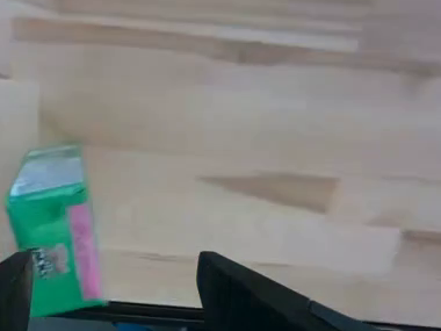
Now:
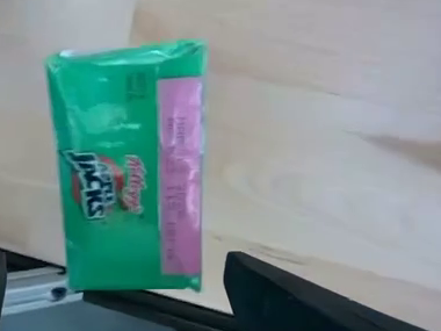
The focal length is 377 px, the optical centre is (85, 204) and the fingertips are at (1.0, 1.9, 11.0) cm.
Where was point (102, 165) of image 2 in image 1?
[44, 251]
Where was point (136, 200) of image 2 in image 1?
[64, 266]
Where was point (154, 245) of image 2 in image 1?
[77, 286]
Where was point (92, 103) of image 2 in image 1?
[35, 225]
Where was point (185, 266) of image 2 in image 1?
[94, 294]
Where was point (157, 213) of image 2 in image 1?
[75, 270]
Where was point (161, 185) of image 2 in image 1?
[76, 256]
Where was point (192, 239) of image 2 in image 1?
[96, 279]
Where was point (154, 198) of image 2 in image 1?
[73, 263]
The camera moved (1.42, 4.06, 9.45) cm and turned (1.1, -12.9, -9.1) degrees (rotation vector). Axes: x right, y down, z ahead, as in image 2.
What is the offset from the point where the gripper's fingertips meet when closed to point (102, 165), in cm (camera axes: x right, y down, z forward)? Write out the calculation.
Match in image 1: (44, 251)
Lens distortion: small
Corrected for the turn = (44, 251) rotated by (-1.1, 12.9, 9.1) degrees = (121, 258)
Parallax in y = 258 − 165 = 93 px
Pixels from centre = 258 − 204 = 54 px
Depth = (focal length × move down − pixels from centre × move ahead) / parallax = (377 × 4.06 − 54 × 9.45) / 93 = (1530.62 − 510.3) / 93 = 1020.32 / 93 = 11.0 cm
Right of the camera = (x − centre x) × depth / focal length = (102 − 85) × 11.0 / 377 = 0.5 cm
Down from the camera = (y − centre y) × depth / focal length = (165 − 204) × 11.0 / 377 = -1.1 cm
Offset = (right, down, depth) − fingertips = (0.5, -1.1, 11.0) − (1.0, 1.9, 11.0) = (-0.5, -3.0, 0.0) cm
Would the fingertips close on that exact spot? no
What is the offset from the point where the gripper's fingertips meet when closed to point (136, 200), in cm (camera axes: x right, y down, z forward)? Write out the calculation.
Match in image 1: (64, 266)
Lens distortion: small
Corrected for the turn = (64, 266) rotated by (-1.1, 12.9, 9.1) degrees = (139, 277)
Parallax in y = 277 − 200 = 77 px
Pixels from centre = 277 − 204 = 73 px
Depth = (focal length × move down − pixels from centre × move ahead) / parallax = (377 × 4.06 − 73 × 9.45) / 77 = (1530.62 − 689.85) / 77 = 840.77 / 77 = 10.9 cm
Right of the camera = (x − centre x) × depth / focal length = (136 − 85) × 10.9 / 377 = 1.5 cm
Down from the camera = (y − centre y) × depth / focal length = (200 − 204) × 10.9 / 377 = -0.1 cm
Offset = (right, down, depth) − fingertips = (1.5, -0.1, 10.9) − (1.0, 1.9, 11.0) = (0.5, -2.0, -0.1) cm
Would the fingertips close on that exact spot? no
